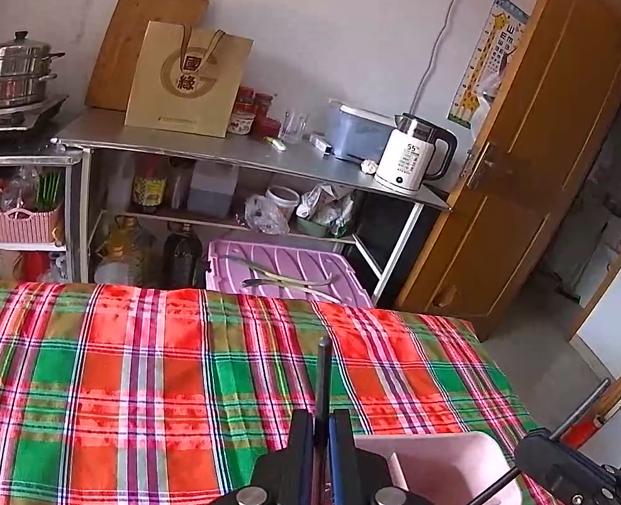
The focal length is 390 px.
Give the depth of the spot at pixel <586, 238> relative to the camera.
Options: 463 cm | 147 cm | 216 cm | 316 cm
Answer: 316 cm
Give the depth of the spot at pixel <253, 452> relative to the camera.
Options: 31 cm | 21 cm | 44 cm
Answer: 31 cm
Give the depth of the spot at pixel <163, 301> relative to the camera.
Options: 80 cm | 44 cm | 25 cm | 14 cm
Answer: 44 cm
